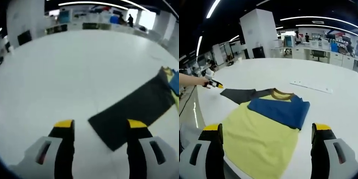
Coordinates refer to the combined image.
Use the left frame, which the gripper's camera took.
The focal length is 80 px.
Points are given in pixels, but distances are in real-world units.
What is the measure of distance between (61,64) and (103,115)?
0.225 metres

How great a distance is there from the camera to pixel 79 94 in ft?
0.638

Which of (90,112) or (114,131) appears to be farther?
(90,112)

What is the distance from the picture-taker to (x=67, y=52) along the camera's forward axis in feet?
1.068

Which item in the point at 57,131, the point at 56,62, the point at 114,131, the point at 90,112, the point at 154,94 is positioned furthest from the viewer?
the point at 56,62

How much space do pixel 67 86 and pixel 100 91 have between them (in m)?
0.086

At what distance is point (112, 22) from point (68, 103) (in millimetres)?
2535

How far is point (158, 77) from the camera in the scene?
238 millimetres

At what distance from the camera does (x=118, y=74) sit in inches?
9.44

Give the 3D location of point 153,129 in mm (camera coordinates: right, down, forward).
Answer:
(153, 102, 129)

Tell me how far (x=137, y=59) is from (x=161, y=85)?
0.172m

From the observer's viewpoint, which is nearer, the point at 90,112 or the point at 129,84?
the point at 90,112

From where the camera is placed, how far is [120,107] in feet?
0.566

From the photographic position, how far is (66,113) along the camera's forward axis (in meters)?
0.166

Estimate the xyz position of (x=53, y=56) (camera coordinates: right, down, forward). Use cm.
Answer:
(-16.8, -14.8, 31.3)

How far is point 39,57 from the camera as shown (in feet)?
1.037

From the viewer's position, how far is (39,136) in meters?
0.128

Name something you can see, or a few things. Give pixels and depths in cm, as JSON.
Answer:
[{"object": "grey sleeve", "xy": [137, 108], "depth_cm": 16.8}]
